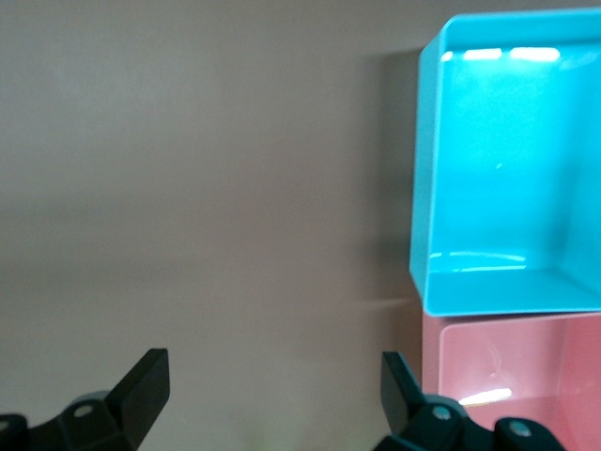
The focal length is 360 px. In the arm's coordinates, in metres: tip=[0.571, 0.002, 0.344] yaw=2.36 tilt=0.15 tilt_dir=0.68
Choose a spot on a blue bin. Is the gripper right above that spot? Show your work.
Blue bin: pixel (427, 169)
Where the gripper would land: (295, 207)
Offset right in the picture ≈ 0.150 m
Offset up in the picture ≈ 0.056 m
Picture right, in the arm's axes = (cos(yaw), sin(yaw)) = (cos(2.36), sin(2.36)) = (-0.710, 0.704)
Picture up, in the arm's axes = (-sin(yaw), cos(yaw)) = (-0.704, -0.710)
Move = offset right × picture right + offset up × picture up = 0.150 × (-0.710, 0.704) + 0.056 × (-0.704, -0.710) = (-0.146, 0.066) m
New position = tip + move = (0.571, 0.002) + (-0.146, 0.066) = (0.425, 0.068) m
Distance to move = √((-0.146)² + 0.066²) = 0.160 m
Lined up (within 0.02 m)? 0.160 ≥ 0.02, so no
